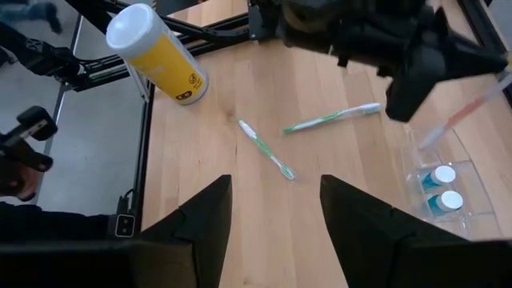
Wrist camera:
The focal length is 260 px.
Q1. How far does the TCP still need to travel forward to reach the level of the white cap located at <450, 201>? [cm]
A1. 18.2 centimeters

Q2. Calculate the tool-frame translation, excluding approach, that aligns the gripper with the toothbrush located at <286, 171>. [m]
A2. 0.049 meters right; 0.169 meters down

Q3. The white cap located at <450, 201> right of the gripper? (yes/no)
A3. yes

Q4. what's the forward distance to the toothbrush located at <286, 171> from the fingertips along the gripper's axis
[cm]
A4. 34.6 centimeters

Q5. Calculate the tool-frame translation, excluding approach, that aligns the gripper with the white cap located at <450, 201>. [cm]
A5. 23.6 centimeters right; 12.7 centimeters down

